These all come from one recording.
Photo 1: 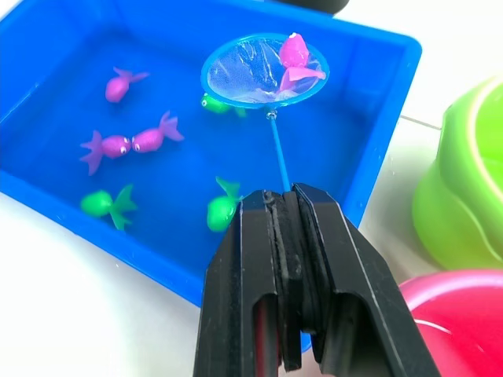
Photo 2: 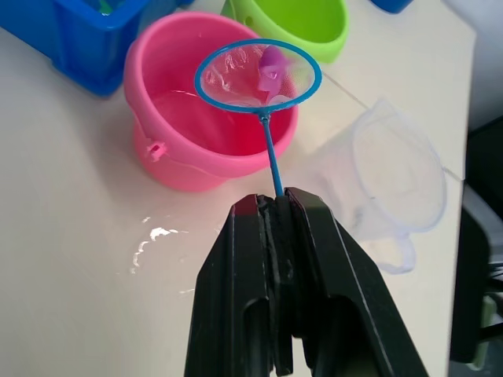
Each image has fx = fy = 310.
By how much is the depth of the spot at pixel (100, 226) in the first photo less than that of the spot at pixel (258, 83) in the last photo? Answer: 3.0 centimetres
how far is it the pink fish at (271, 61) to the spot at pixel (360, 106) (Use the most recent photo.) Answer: 22.9 centimetres
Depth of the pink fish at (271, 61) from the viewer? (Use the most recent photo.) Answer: 19.6 centimetres
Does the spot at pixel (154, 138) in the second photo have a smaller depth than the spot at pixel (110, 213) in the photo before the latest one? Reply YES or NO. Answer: YES
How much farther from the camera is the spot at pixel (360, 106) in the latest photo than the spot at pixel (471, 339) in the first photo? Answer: 21.3 centimetres
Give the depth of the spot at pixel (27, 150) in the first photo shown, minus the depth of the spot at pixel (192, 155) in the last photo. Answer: 6.3 centimetres
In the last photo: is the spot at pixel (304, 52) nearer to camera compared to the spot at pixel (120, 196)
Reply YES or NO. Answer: YES
